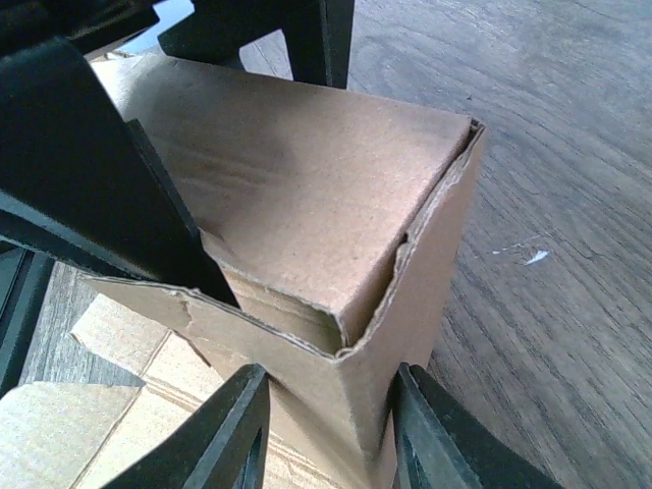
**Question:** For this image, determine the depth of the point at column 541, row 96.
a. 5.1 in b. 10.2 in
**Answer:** b

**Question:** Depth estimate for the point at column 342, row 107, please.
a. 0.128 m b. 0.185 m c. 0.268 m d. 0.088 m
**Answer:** d

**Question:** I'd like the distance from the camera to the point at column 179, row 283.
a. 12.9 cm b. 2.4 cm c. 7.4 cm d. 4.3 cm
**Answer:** c

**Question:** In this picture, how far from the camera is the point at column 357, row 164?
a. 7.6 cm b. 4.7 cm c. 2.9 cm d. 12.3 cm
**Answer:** a

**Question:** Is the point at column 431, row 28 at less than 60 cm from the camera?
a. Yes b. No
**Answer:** a

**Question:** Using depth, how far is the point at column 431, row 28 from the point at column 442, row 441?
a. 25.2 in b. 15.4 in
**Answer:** b

